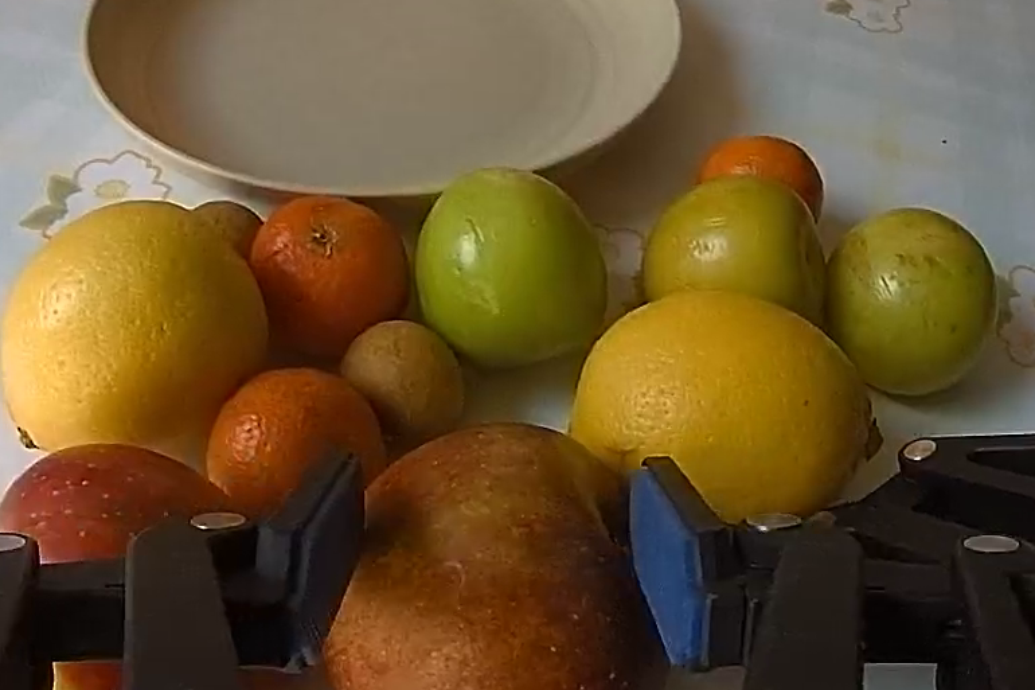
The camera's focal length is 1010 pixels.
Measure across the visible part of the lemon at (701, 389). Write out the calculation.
Physical span ≈ 6.0 cm
Edge pixels: (597, 343), (861, 461)
Span in pixels = √((861 - 597)² + (461 - 343)²) = 289 px
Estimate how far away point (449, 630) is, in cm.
13.4
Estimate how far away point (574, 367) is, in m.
0.24
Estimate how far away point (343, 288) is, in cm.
22.2
